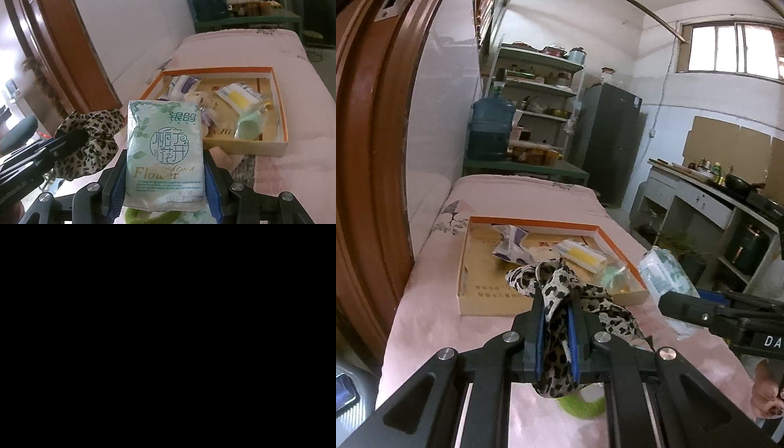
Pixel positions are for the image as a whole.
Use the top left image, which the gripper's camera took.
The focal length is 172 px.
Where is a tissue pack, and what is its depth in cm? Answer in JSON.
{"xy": [164, 154], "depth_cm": 10.3}
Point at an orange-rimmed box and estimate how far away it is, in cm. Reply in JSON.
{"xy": [280, 111], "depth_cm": 25.1}
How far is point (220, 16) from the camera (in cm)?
108.8
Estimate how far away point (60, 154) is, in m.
0.133
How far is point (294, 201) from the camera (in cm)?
5.7
